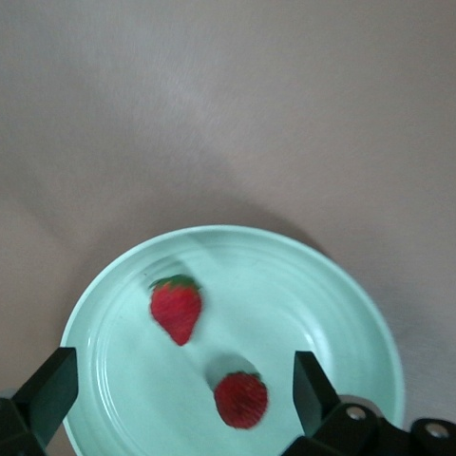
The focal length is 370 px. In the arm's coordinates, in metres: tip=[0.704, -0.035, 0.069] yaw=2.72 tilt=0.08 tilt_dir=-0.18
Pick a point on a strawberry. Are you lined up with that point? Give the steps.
Strawberry: pixel (175, 308)
Where the gripper would land: (199, 324)
Offset right in the image ≈ -0.013 m
Offset up in the image ≈ 0.013 m
Image right, in the arm's axes = (cos(yaw), sin(yaw)) = (cos(2.72), sin(2.72)) = (-0.912, 0.409)
Image up, in the arm's axes = (-sin(yaw), cos(yaw)) = (-0.409, -0.912)
Move = offset right × image right + offset up × image up = -0.013 × (-0.912, 0.409) + 0.013 × (-0.409, -0.912) = (0.007, -0.017) m
Goal = tip + move = (0.704, -0.035) + (0.007, -0.017) = (0.711, -0.052) m
Distance to move = √(0.007² + (-0.017)²) = 0.018 m
Lined up (within 0.02 m)? 0.018 < 0.02, so yes
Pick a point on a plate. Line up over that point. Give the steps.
Plate: pixel (278, 299)
Where the gripper would land: (199, 324)
Offset right in the image ≈ 0.048 m
Offset up in the image ≈ 0.015 m
Image right, in the arm's axes = (cos(yaw), sin(yaw)) = (cos(2.72), sin(2.72)) = (-0.912, 0.409)
Image up, in the arm's axes = (-sin(yaw), cos(yaw)) = (-0.409, -0.912)
Move = offset right × image right + offset up × image up = 0.048 × (-0.912, 0.409) + 0.015 × (-0.409, -0.912) = (-0.050, 0.006) m
Goal = tip + move = (0.704, -0.035) + (-0.050, 0.006) = (0.654, -0.029) m
Distance to move = √((-0.050)² + 0.006²) = 0.050 m
Lined up before the move (within 0.02 m)? 0.050 ≥ 0.02, so no
